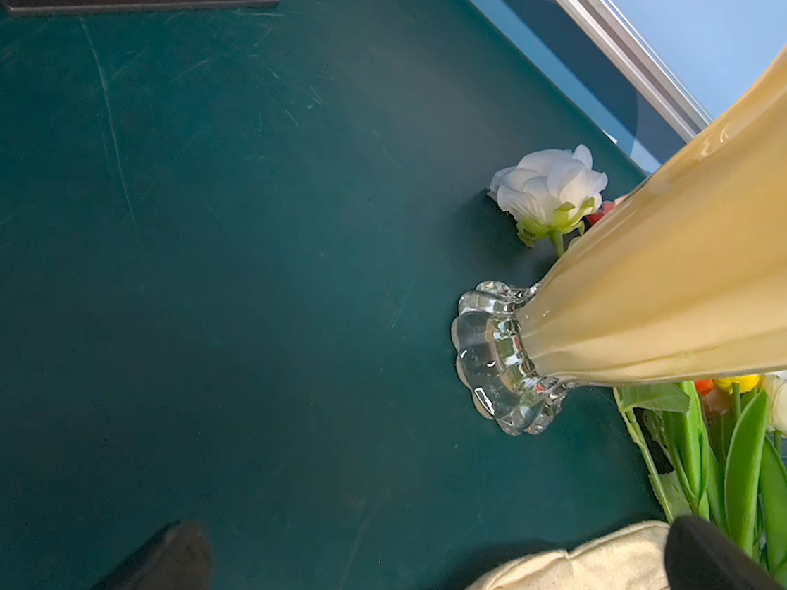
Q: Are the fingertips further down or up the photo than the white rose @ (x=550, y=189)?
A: The fingertips are further down in the photo.
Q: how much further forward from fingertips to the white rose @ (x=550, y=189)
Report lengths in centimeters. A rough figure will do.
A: Roughly 22 cm.
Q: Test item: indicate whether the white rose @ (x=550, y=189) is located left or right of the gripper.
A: That's right.
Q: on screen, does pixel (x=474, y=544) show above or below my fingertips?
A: Pixel (x=474, y=544) appears below the fingertips in the frame.
